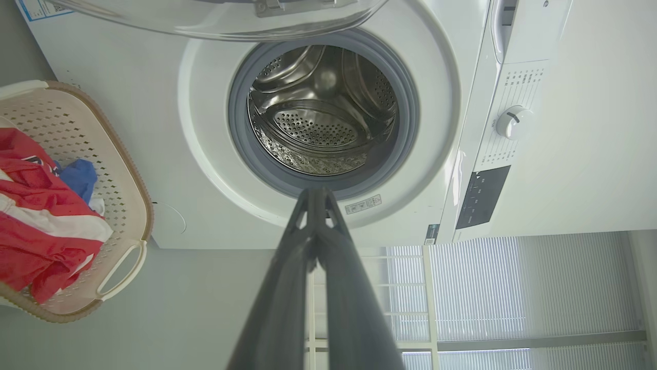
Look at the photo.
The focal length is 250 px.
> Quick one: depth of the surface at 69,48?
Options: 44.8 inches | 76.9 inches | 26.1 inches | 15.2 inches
15.2 inches
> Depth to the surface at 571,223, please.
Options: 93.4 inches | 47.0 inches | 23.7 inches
23.7 inches
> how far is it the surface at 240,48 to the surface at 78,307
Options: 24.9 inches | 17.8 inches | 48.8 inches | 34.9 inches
17.8 inches
